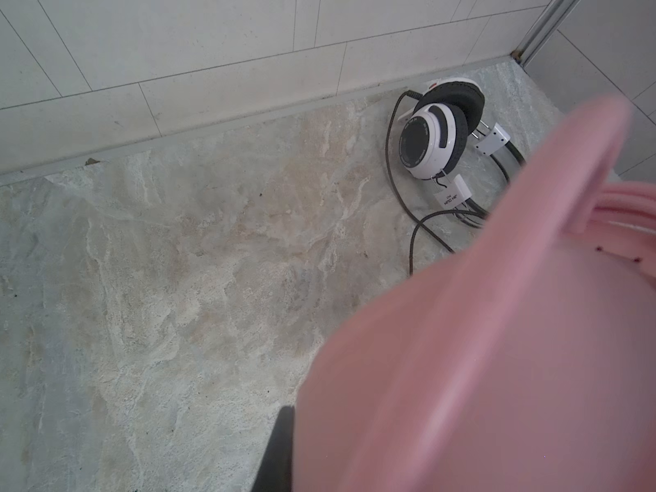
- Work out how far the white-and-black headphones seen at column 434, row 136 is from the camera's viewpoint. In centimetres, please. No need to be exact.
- It's roughly 41 centimetres from the lens.
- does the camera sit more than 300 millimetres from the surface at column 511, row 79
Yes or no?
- yes
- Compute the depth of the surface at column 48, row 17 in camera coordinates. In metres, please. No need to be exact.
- The depth is 0.28 metres.
